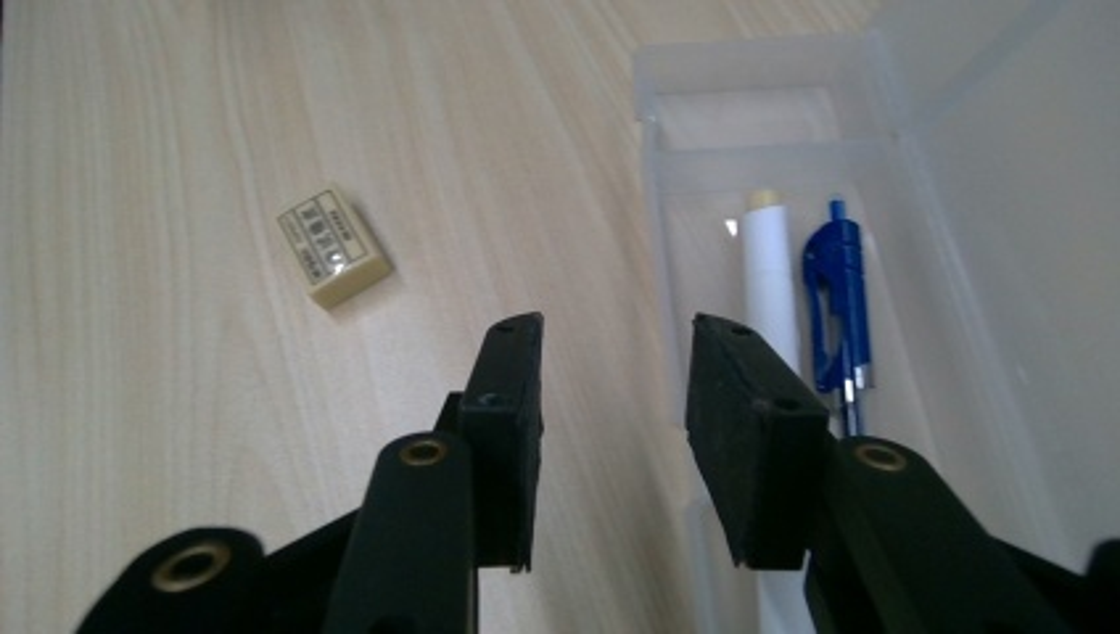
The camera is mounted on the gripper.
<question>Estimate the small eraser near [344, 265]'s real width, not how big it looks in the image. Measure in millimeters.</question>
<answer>22 mm</answer>
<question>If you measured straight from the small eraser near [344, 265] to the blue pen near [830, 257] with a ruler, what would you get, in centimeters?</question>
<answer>13.7 cm</answer>
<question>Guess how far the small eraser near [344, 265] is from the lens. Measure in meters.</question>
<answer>0.163 m</answer>
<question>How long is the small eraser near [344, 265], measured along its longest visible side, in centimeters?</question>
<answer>3.2 cm</answer>
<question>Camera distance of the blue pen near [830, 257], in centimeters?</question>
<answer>15.9 cm</answer>
